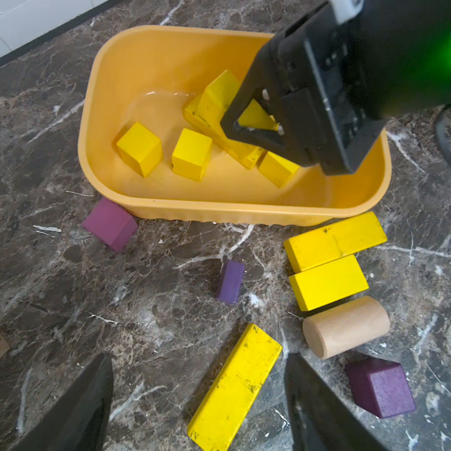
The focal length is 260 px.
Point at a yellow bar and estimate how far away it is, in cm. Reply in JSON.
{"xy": [215, 423], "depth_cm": 18.9}
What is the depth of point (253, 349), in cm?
20.5
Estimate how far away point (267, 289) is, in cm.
23.5
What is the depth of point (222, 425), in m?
0.189
